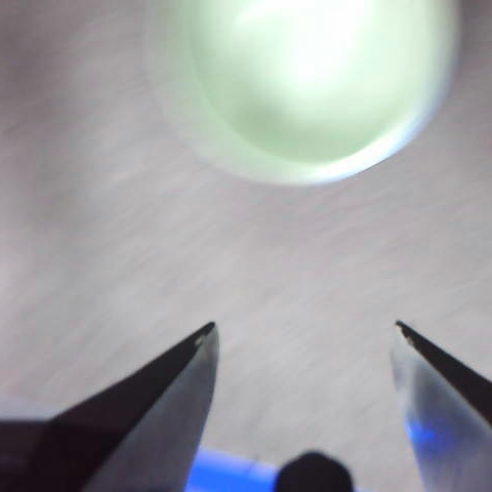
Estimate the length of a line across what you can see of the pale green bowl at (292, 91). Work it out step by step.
Actual size ≈ 19.9 cm
Opposite edges: (157, 91), (444, 91)
Size in the image = 444 - 157 = 287 px
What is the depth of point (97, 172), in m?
0.36
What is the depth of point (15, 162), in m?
0.38
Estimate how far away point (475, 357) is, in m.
0.30
